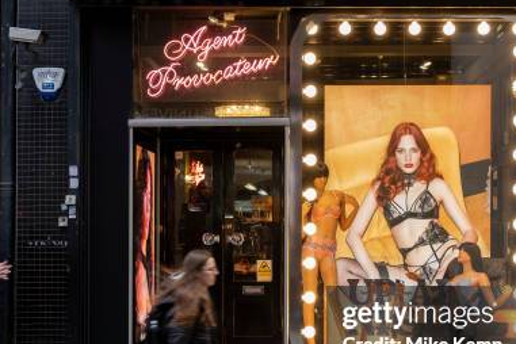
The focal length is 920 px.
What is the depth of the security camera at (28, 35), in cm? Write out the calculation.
Edge pixels: (7, 33), (47, 38)
True size: about 36.5 cm
Apparent size = sqrt((47 - 7)^2 + (38 - 33)^2) = 40 px
Distance = focal length * true size / apparent size = 920 * 36.5 / 40 = 839.5 cm
